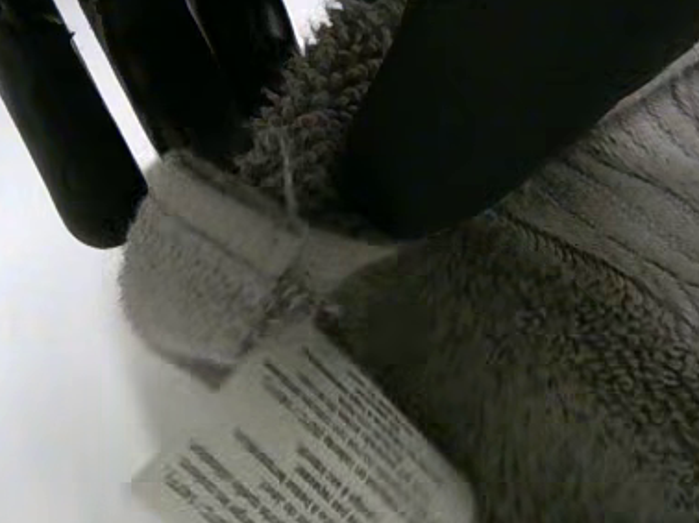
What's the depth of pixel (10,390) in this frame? Close to 22.7 centimetres.
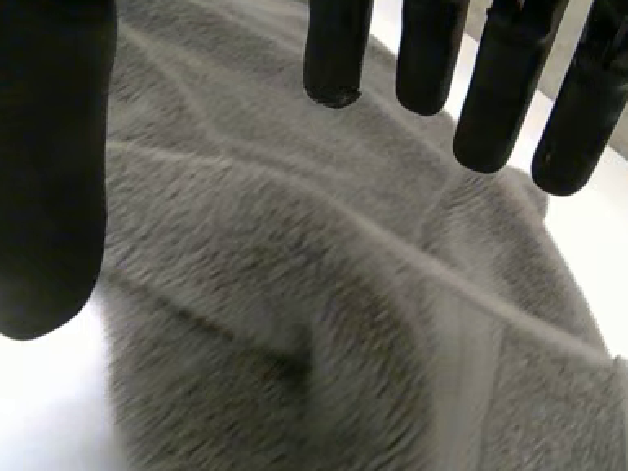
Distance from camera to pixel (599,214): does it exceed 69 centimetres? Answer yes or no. no
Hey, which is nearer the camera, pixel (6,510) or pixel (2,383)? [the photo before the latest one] Looks like pixel (6,510).
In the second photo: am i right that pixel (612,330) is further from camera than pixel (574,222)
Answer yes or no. no
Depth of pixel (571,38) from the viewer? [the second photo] Close to 69.1 centimetres.
